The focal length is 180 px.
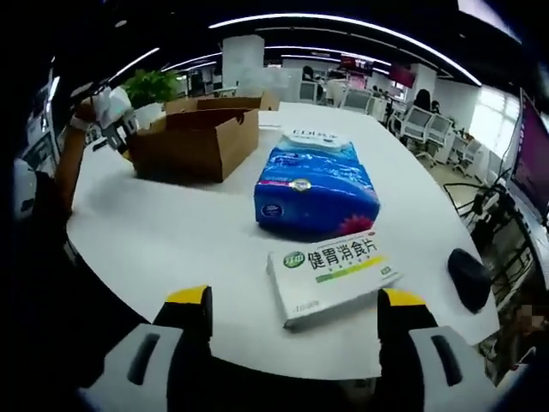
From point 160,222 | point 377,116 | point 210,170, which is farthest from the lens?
point 377,116

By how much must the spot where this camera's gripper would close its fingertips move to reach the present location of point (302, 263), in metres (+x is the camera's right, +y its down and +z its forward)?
(0.001, -0.010, 0.018)

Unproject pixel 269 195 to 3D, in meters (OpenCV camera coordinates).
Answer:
(-0.018, -0.015, 0.183)

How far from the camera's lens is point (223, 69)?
4.06 metres

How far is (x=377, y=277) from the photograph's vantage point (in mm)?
135

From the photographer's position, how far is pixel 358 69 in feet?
7.91

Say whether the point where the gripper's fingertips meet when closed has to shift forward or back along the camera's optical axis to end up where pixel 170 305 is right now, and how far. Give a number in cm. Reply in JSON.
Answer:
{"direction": "back", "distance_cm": 5.3}

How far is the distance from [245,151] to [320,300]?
0.999 feet

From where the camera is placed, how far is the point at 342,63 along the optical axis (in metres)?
2.46

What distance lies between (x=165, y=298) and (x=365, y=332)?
0.19 m

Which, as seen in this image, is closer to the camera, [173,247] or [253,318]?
[253,318]

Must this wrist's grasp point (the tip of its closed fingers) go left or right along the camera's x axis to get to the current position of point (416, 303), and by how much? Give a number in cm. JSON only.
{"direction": "right", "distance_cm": 6.2}

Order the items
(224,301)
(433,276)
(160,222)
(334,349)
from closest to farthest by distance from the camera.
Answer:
(334,349) < (224,301) < (433,276) < (160,222)

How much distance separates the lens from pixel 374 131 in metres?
0.61

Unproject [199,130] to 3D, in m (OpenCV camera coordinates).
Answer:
(-0.131, -0.117, 0.227)

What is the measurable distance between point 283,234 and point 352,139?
425mm

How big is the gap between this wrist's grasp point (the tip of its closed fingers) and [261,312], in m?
0.05

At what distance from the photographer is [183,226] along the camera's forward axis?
206 mm

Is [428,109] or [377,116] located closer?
[428,109]

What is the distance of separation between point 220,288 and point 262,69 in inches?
53.33

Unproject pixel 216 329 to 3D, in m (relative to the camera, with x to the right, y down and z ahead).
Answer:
(-0.061, 0.103, 0.122)

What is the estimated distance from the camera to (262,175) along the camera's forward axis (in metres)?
0.19

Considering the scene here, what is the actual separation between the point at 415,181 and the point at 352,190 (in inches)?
11.13

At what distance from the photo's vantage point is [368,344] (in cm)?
11.5

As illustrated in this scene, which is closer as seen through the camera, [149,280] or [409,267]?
[149,280]

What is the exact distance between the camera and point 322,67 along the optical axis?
4249mm
